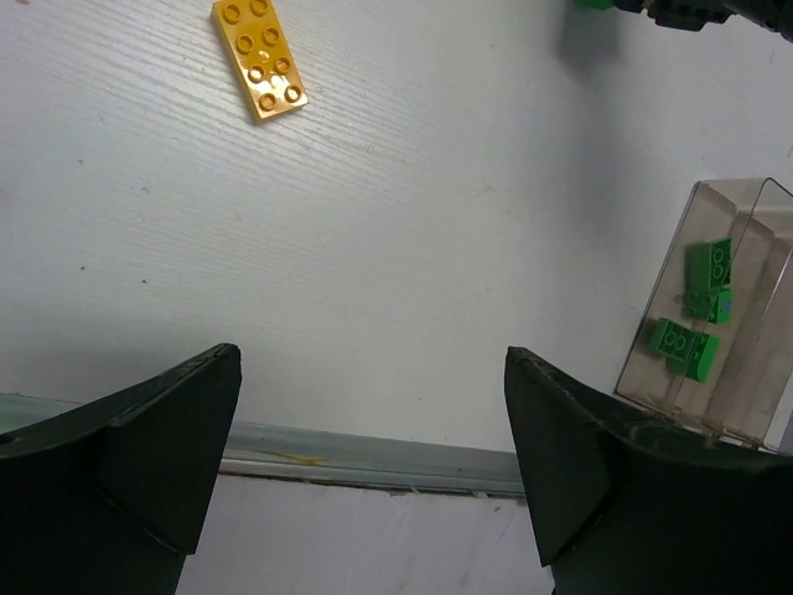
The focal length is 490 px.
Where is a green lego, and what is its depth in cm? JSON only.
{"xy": [673, 340], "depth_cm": 46.7}
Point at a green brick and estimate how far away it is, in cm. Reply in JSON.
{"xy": [709, 263], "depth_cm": 46.0}
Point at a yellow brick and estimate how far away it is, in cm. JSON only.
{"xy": [249, 25], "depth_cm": 26.9}
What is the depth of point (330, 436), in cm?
36.1
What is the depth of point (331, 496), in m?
0.364
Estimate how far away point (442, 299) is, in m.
0.376
